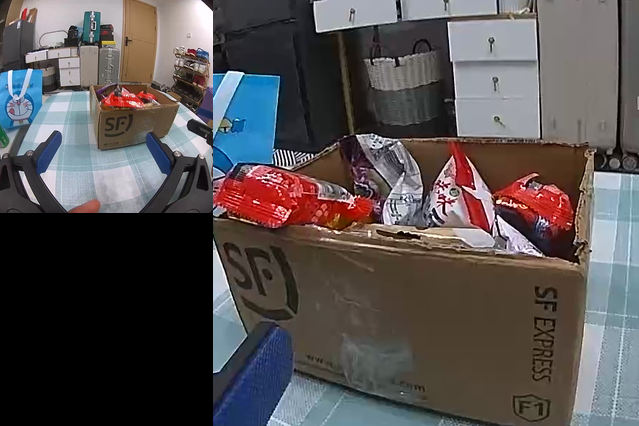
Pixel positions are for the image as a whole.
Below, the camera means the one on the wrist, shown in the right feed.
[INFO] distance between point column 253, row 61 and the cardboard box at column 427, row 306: 2.8 m
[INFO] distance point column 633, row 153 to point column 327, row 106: 1.8 m
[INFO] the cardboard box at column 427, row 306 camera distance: 0.2 m
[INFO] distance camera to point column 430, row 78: 2.3 m
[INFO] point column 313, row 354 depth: 0.3 m
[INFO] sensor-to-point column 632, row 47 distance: 1.6 m
